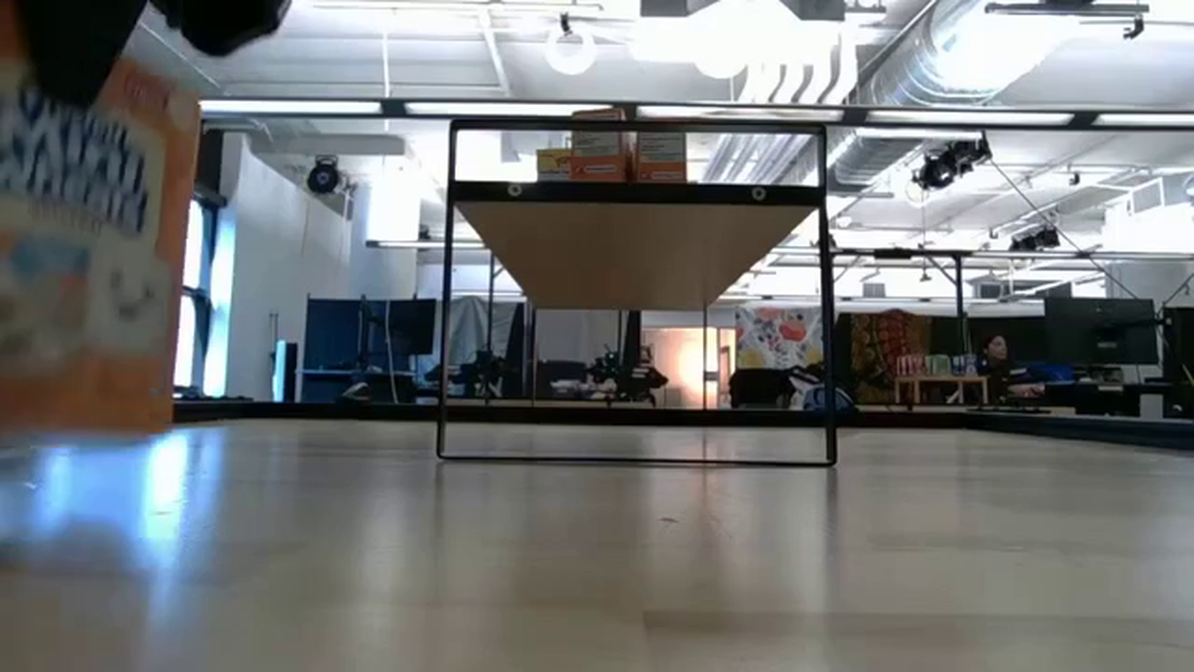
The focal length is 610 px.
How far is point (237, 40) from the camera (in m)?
0.275
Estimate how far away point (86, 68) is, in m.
0.180
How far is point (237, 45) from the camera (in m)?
0.275
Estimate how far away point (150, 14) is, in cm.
27.2
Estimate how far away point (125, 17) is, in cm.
18.9
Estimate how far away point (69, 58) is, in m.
0.177
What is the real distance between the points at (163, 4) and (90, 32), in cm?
10.3
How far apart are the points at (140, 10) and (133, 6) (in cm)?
0.2
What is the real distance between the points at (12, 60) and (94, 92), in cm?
5.8
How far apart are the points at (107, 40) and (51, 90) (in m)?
0.024
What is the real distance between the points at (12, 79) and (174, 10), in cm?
8.1
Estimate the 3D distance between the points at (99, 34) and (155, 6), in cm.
11.2
